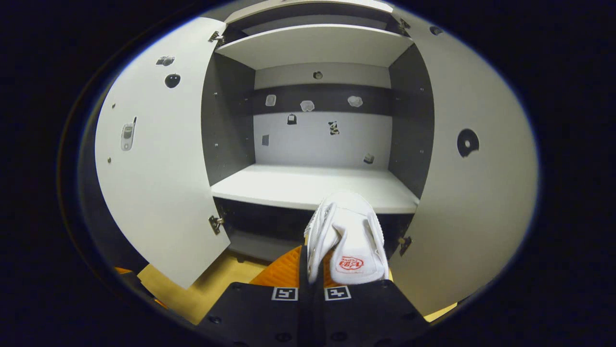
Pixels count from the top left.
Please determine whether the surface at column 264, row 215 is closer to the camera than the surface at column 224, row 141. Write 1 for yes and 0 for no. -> 0
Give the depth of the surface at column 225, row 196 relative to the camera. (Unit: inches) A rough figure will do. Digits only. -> 13
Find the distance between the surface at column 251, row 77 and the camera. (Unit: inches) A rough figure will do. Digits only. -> 18
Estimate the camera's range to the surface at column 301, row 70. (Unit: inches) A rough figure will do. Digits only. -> 17
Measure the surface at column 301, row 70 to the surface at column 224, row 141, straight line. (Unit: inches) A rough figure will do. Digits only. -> 16
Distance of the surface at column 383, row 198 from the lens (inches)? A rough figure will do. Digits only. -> 11
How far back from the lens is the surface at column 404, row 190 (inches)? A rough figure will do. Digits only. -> 13
